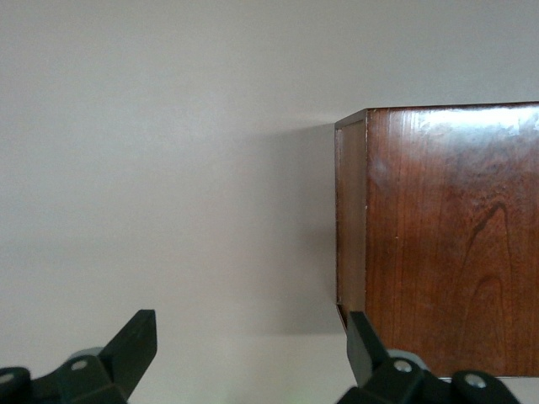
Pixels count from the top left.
Q: From the wrist cam's point of view, where is the wooden box at (x=436, y=184) relative to the gripper's aim, horizontally and vertically (cm)? Round it. Just the number. Use signs: + is right and up.
A: +20, +7
Q: Distance from the jaw tips to the wooden box at (x=436, y=184) along the approach axis (cm)? Round it. Just the number.
A: 22
